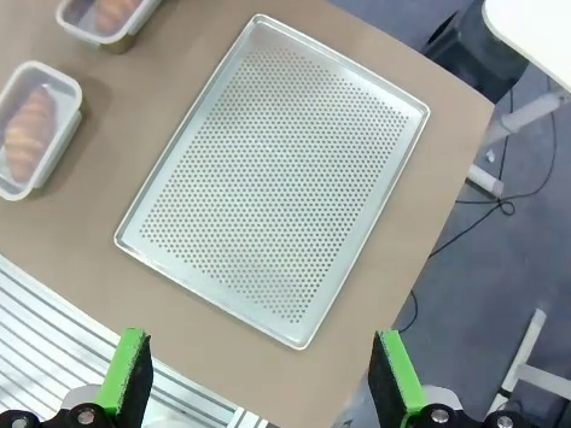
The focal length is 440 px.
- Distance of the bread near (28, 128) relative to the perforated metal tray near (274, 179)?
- I get 37.2 centimetres.
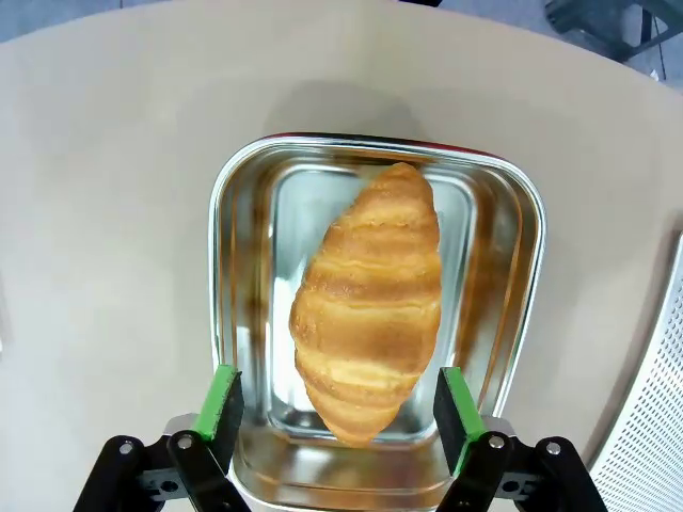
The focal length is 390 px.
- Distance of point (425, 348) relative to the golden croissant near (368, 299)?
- I get 3.4 centimetres.
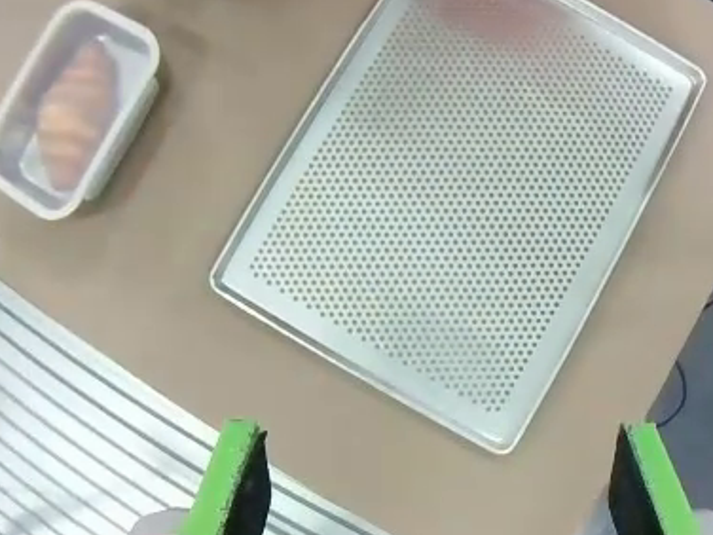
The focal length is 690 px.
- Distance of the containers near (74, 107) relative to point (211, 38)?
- I get 14.7 centimetres.
